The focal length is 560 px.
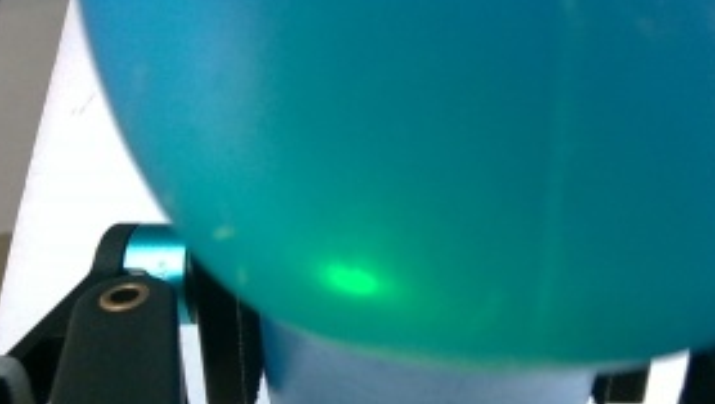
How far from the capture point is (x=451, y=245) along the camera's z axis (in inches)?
2.00

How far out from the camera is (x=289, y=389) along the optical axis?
87mm

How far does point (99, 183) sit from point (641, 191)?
26.8cm

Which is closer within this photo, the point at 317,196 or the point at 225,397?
the point at 317,196

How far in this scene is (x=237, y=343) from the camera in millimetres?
88

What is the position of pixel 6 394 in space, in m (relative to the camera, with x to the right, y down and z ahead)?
(-0.044, 0.024, 0.071)

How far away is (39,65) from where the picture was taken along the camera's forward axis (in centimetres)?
131.6

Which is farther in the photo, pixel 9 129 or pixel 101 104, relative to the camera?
pixel 9 129

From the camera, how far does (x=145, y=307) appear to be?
69 mm

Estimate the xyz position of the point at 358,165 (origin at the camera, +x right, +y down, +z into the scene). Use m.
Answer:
(0.000, -0.003, 0.049)

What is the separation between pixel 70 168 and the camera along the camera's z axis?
276mm

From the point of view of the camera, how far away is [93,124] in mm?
291

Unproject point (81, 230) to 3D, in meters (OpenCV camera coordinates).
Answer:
(-0.128, 0.013, 0.257)

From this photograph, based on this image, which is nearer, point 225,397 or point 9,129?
point 225,397

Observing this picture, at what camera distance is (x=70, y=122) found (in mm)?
292

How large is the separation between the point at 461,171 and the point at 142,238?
59 mm

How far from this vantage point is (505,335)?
0.054 metres

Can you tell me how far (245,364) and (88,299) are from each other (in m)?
0.029

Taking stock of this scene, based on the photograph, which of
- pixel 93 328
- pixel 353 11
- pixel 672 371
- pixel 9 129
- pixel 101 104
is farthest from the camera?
pixel 9 129

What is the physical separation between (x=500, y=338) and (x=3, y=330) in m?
0.243

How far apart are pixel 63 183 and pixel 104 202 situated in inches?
1.03

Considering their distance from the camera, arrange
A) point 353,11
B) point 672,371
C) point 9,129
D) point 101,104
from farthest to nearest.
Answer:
point 9,129 → point 101,104 → point 672,371 → point 353,11
